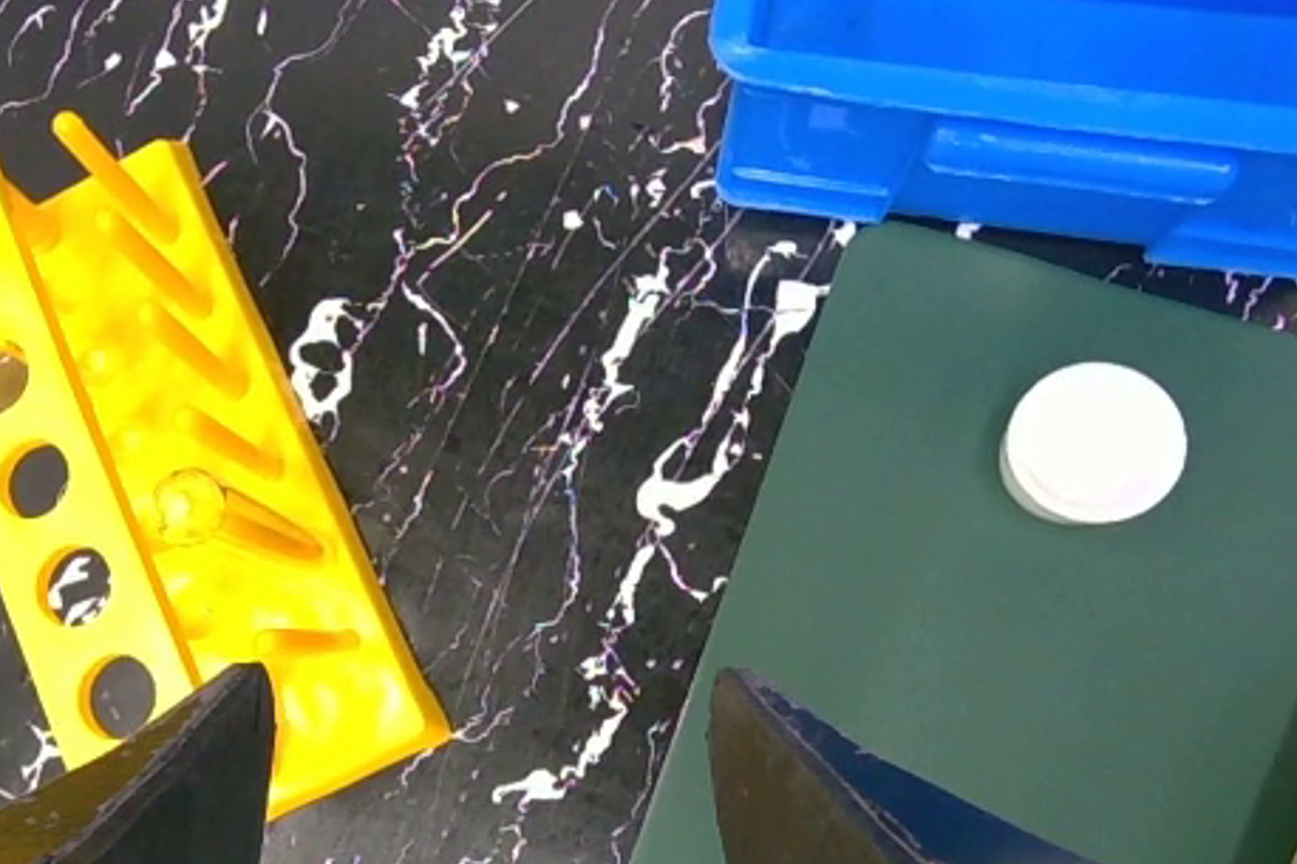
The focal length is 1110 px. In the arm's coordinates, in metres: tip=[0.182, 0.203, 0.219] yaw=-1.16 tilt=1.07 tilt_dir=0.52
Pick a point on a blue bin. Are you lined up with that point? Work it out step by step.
Blue bin: pixel (1103, 49)
Going straight down, the gripper lands at: (619, 736)
Gap right in the image: about 0.163 m
Gap up in the image: about 0.218 m
Image right, in the arm's axes = (cos(yaw), sin(yaw)) = (cos(-1.16), sin(-1.16)) = (0.399, -0.917)
Image up, in the arm's axes = (-sin(yaw), cos(yaw)) = (0.917, 0.399)
Move = gap right * image right + gap up * image up = 0.163 * (0.399, -0.917) + 0.218 * (0.917, 0.399) = (0.265, -0.062) m
Goal = tip + move = (0.182, 0.203) + (0.265, -0.062) = (0.447, 0.141) m
Length of the move = sqrt(0.265^2 + (-0.062)^2) = 0.272 m
Lined up (within 0.02 m)? 0.272 >= 0.02, so no
